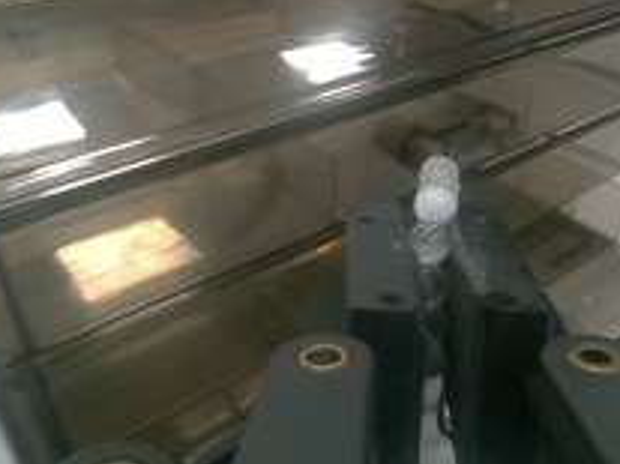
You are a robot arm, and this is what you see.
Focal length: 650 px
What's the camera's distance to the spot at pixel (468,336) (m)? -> About 0.080 meters from the camera.
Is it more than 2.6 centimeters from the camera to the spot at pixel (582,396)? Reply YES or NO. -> YES.
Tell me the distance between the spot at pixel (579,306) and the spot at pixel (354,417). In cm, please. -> The distance is about 19.9 centimeters.
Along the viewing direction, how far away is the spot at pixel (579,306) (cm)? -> 23.6 centimeters from the camera.
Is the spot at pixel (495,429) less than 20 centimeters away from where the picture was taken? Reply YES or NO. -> YES.
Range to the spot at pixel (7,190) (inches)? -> I'd say 4.4 inches.
